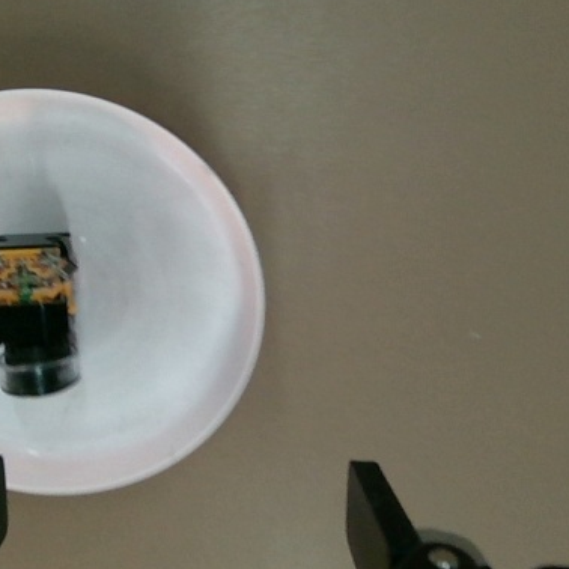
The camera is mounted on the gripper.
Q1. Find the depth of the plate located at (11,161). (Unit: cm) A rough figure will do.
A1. 25

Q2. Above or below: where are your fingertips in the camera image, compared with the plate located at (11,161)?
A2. below

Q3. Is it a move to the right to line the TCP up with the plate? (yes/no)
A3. no

